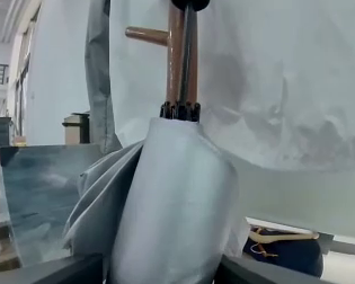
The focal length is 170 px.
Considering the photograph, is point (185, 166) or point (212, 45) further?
point (212, 45)

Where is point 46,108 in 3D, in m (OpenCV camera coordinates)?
(-1.349, -0.399, 1.493)

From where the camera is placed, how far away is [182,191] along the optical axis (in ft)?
0.21

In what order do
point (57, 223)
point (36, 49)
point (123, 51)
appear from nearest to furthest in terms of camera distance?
point (123, 51) → point (57, 223) → point (36, 49)

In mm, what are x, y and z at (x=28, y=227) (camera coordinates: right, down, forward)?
(-519, 281, 411)

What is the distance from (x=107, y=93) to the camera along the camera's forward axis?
0.34 metres

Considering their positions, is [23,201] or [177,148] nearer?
[177,148]

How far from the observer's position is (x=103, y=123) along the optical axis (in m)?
0.34

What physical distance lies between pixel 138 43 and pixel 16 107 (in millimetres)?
5657

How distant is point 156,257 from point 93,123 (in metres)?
0.35

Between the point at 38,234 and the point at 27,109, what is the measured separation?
2553 mm

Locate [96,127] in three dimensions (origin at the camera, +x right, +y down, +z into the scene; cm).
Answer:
(-17.3, -3.4, 34.3)

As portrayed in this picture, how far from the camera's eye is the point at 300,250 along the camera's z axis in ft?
1.54

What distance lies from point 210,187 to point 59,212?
68.0 centimetres

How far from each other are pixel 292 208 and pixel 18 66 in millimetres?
6533

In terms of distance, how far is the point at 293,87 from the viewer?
11.3 centimetres

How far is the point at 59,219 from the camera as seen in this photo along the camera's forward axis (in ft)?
1.66

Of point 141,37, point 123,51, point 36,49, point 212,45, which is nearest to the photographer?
point 212,45

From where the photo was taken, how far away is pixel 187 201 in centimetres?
6.4

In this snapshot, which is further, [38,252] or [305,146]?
[38,252]

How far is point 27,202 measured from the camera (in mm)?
421

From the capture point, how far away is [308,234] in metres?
0.54

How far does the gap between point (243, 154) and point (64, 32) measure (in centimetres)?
192.8
